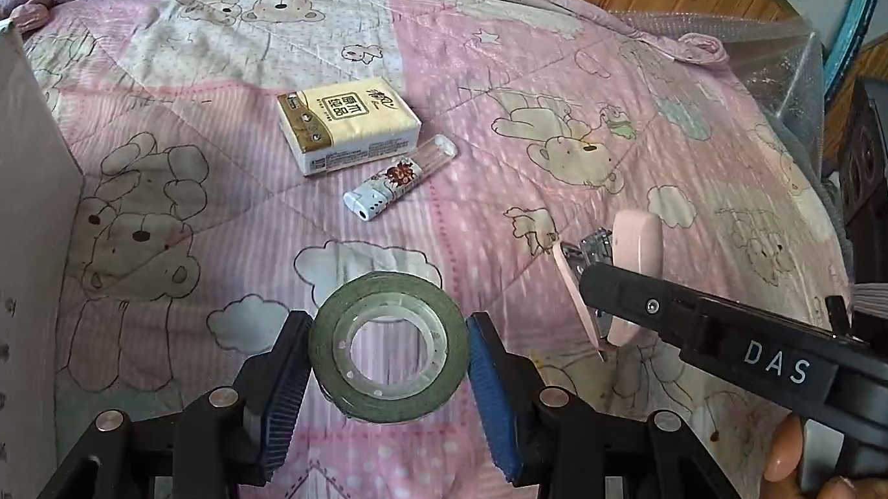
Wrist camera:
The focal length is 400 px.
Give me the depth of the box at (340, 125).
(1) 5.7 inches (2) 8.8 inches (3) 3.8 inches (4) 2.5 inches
2
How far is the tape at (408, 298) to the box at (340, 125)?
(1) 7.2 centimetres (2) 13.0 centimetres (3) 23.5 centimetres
2
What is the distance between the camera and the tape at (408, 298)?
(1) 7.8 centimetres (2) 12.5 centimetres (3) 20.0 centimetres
2
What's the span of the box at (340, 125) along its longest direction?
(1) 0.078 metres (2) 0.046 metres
1
